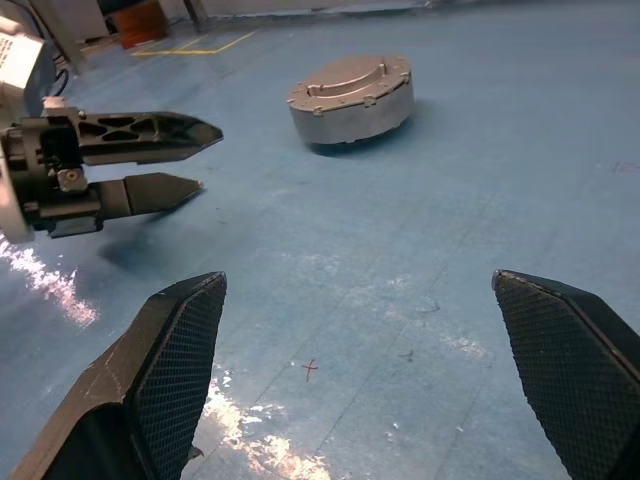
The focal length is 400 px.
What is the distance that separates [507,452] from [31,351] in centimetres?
23.7

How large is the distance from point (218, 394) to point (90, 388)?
122 mm

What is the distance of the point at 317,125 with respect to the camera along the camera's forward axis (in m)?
0.30

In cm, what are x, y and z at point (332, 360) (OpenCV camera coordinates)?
(0.7, 5.3, 17.3)

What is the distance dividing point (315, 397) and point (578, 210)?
0.515 ft

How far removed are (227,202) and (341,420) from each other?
184 millimetres

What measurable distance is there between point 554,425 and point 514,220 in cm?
14.4

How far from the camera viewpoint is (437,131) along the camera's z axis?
0.29 m

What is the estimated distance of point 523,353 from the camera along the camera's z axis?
0.292 ft

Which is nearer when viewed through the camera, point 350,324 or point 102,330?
point 350,324

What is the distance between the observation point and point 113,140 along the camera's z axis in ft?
0.69

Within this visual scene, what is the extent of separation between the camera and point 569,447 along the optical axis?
0.07 meters

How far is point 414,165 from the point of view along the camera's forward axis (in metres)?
0.27

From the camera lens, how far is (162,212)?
300 millimetres

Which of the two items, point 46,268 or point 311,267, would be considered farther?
point 46,268

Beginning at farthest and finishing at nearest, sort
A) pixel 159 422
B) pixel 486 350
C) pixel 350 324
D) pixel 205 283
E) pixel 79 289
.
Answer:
pixel 79 289
pixel 350 324
pixel 486 350
pixel 205 283
pixel 159 422

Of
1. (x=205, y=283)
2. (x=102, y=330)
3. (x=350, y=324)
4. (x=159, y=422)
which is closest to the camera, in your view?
(x=159, y=422)

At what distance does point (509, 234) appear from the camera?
195mm

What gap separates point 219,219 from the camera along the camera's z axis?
27.3cm

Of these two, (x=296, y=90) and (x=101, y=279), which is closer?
(x=101, y=279)

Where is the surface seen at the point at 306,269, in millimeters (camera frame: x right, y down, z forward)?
(-5, 16, 217)

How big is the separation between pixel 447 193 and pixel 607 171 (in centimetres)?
8.4

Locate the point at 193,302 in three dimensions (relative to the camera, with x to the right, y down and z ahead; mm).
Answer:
(-25, 13, 81)
